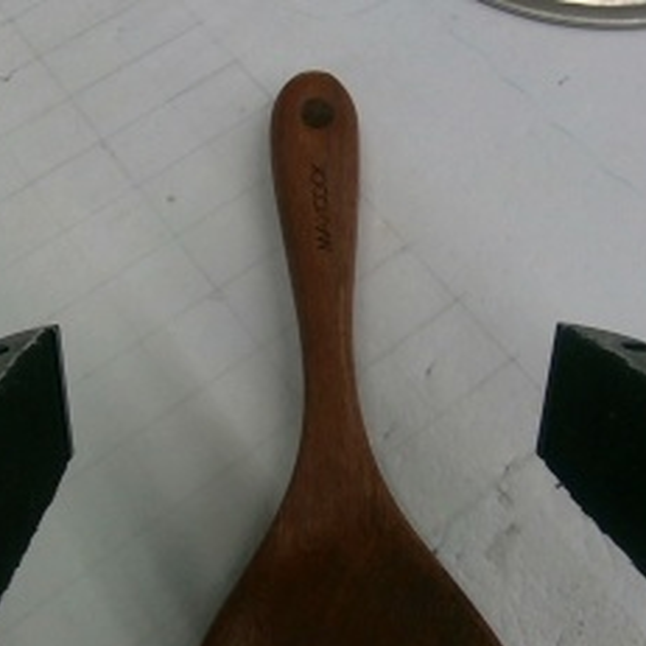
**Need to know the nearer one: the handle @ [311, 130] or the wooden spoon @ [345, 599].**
the wooden spoon

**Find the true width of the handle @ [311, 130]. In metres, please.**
0.016 metres

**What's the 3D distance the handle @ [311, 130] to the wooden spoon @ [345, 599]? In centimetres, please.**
11.4 centimetres

